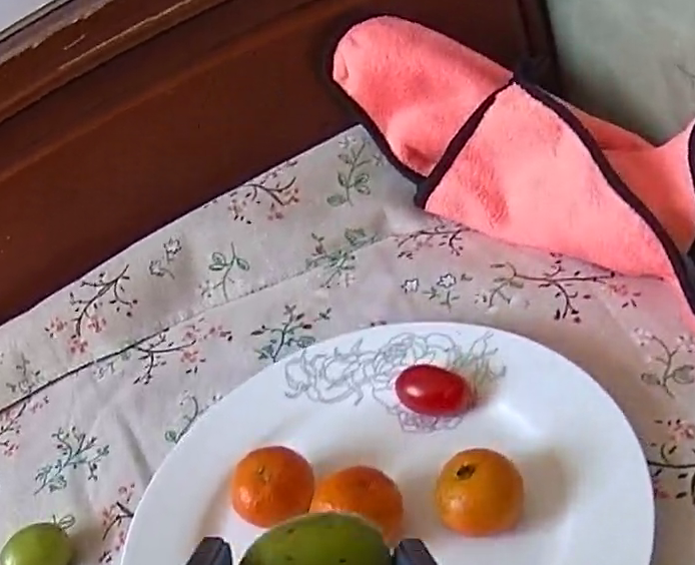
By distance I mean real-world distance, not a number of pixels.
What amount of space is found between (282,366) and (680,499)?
0.624 ft

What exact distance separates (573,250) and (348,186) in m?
0.146

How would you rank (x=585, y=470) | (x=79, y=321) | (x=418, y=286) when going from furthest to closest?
(x=79, y=321)
(x=418, y=286)
(x=585, y=470)

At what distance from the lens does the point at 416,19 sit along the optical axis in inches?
17.18

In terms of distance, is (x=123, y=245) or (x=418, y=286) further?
(x=123, y=245)

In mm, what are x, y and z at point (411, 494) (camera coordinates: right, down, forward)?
(26, 83, 287)

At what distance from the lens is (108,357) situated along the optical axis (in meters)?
0.438

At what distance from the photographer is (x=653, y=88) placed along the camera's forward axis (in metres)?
0.383

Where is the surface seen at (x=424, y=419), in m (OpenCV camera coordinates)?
(0.033, 0.058, 0.315)

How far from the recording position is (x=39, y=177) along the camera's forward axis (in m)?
0.420

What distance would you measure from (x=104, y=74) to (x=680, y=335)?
0.329m

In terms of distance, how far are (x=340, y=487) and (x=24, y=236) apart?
0.283 meters

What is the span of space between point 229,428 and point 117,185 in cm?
18.4

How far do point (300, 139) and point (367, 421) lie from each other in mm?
202

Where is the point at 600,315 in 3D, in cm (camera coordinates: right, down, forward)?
(11.9, 1.3, 33.9)

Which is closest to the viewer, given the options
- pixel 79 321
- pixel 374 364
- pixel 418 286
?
pixel 374 364

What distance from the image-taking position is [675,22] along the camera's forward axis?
0.330 m

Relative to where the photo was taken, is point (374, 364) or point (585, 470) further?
point (374, 364)

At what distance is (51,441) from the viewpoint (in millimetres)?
393

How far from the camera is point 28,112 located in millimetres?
395

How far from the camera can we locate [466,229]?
425 millimetres

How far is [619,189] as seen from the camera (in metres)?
0.332
